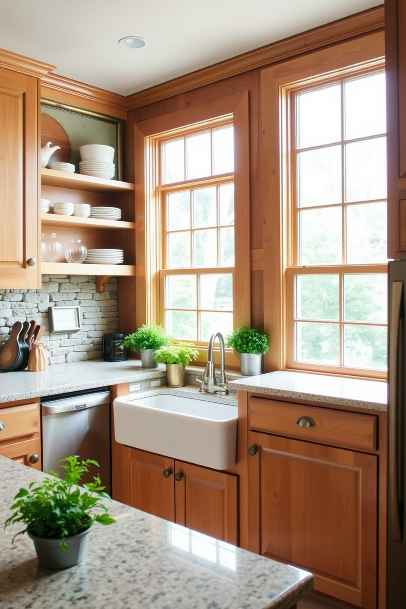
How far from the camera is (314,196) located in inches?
119

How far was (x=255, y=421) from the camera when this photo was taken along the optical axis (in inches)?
99.7

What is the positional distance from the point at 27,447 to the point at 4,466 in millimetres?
1290

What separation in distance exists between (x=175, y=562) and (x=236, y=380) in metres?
1.96

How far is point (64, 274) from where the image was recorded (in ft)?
11.1

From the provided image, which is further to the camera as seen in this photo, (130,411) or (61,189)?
(61,189)

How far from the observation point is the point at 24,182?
3088 millimetres

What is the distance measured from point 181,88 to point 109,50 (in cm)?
58

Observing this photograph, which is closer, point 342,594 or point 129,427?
point 342,594

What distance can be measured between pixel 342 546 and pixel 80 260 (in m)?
2.31

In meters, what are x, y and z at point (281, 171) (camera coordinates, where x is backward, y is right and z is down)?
(-3.04, 0.44, -0.75)

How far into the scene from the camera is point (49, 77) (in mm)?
3418

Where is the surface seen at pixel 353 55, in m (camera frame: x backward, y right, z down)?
(-2.73, 0.76, -1.26)

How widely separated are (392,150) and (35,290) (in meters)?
2.37

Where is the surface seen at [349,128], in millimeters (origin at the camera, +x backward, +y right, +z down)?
(-2854, 776, -930)

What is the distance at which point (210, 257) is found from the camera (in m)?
3.54

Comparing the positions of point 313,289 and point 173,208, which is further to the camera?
point 173,208

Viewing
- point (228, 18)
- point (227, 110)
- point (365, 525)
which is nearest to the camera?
point (365, 525)

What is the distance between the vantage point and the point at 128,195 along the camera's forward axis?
3.93 meters

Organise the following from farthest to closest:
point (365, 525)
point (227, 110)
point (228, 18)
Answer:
point (227, 110)
point (228, 18)
point (365, 525)

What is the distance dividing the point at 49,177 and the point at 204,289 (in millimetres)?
1206

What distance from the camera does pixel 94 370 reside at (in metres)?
3.35

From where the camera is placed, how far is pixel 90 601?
82cm
